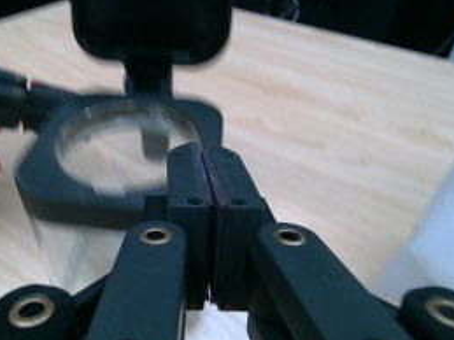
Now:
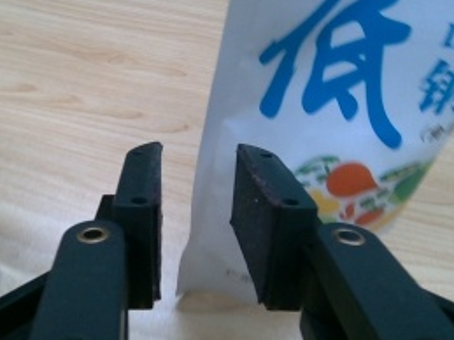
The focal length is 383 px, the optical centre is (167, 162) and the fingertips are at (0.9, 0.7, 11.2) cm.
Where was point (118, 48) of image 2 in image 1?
[295, 87]
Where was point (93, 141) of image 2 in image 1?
[278, 157]
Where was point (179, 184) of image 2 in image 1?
[359, 208]
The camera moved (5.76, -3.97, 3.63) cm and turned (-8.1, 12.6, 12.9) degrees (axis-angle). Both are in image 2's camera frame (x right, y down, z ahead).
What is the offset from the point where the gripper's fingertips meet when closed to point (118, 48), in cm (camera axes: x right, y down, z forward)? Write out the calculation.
Match in image 1: (295, 87)
Lens distortion: small
Corrected for the turn = (295, 87) rotated by (8.1, -12.6, -12.9) degrees = (185, 16)
Disparity in x = 185 - 118 = 67 px
Pixels from centre = 185 - 167 = 18 px
Depth = (focal length * move right - pixels from centre * move ahead) / disparity = (383 * 5.76 - 18 * 3.63) / 67 = (2206.08 - 65.34) / 67 = 2140.74 / 67 = 32.0 cm
Right of the camera = (x - centre x) * depth / focal length = (118 - 167) * 32.0 / 383 = -4.1 cm
Down from the camera = (y - centre y) * depth / focal length = (48 - 162) * 32.0 / 383 = -9.5 cm
Offset = (right, down, depth) - fingertips = (-4.1, -9.5, 32.0) - (0.9, 0.7, 11.2) = (-5.0, -10.2, 20.8) cm
Would the fingertips close on that exact spot? no
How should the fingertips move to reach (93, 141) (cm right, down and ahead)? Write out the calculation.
Match in image 1: (278, 157)
Lens distortion: small
Corrected for the turn = (278, 157) rotated by (8.1, -12.6, -12.9) degrees = (183, 89)
Disparity in x = 183 - 93 = 90 px
Pixels from centre = 183 - 167 = 16 px
Depth = (focal length * move right - pixels from centre * move ahead) / disparity = (383 * 5.76 - 16 * 3.63) / 90 = (2206.08 - 58.08) / 90 = 2148 / 90 = 23.9 cm
Right of the camera = (x - centre x) * depth / focal length = (93 - 167) * 23.9 / 383 = -4.6 cm
Down from the camera = (y - centre y) * depth / focal length = (141 - 162) * 23.9 / 383 = -1.3 cm
Offset = (right, down, depth) - fingertips = (-4.6, -1.3, 23.9) - (0.9, 0.7, 11.2) = (-5.5, -2.0, 12.7) cm
Would the fingertips close on that exact spot? no
